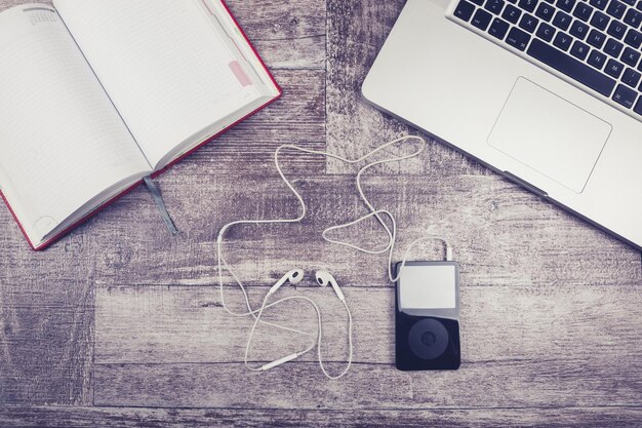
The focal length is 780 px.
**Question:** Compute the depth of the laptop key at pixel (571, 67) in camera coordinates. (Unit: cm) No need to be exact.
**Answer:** 74 cm

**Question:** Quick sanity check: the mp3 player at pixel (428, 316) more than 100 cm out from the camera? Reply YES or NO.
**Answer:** NO

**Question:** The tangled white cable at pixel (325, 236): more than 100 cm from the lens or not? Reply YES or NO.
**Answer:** NO

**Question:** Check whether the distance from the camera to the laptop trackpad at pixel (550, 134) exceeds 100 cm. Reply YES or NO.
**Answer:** NO

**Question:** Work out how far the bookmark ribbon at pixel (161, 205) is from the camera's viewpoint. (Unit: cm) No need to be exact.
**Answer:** 78 cm

